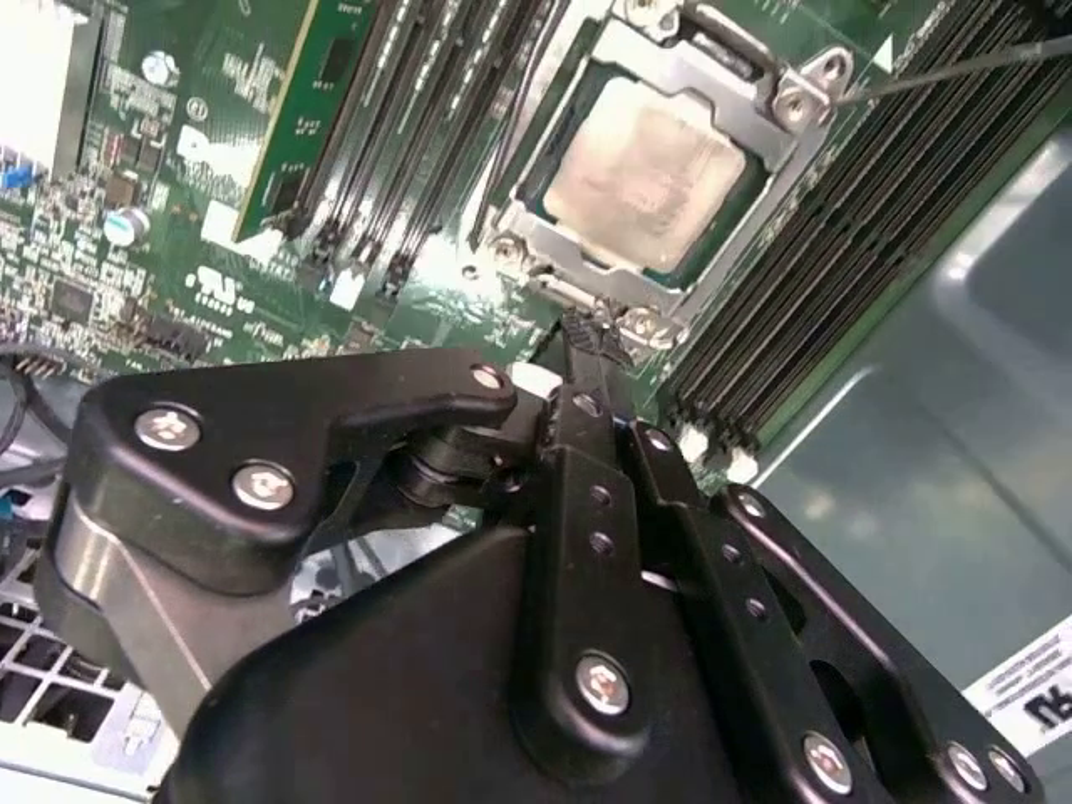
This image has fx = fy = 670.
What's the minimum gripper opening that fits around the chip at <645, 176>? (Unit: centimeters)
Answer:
4.3 centimeters
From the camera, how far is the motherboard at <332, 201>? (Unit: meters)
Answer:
0.180 meters
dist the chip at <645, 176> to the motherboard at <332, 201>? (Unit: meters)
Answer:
0.084 meters
